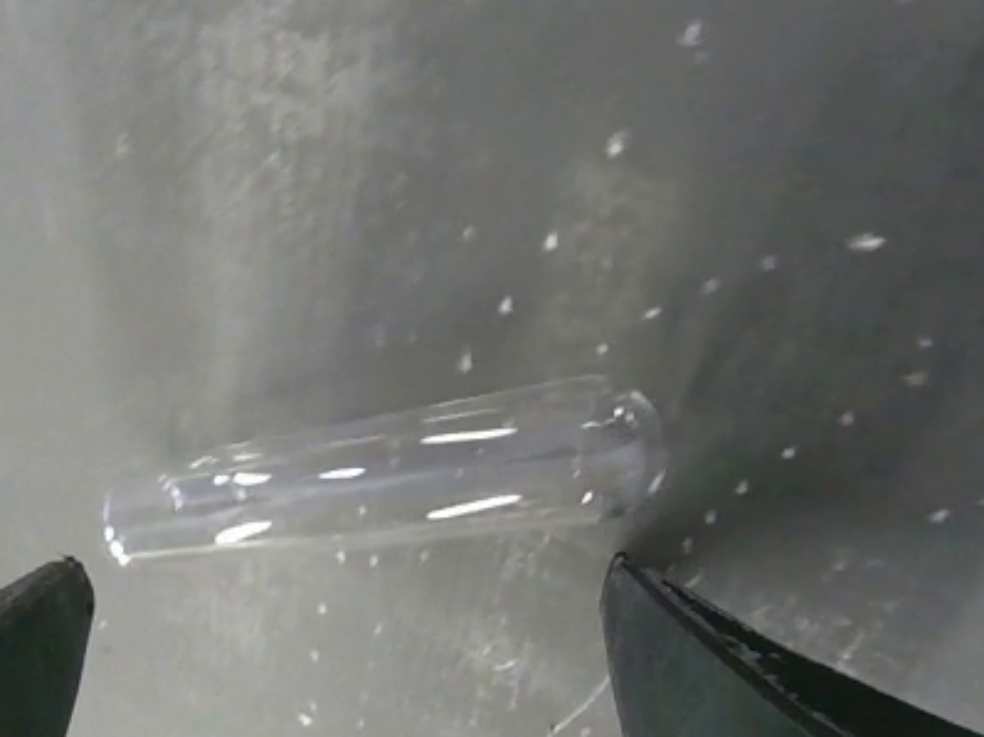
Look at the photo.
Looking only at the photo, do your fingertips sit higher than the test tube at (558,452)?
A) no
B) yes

A)

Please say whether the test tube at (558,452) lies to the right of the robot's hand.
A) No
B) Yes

B)

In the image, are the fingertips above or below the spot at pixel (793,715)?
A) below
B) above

B)

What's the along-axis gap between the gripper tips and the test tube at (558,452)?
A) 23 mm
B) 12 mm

B)

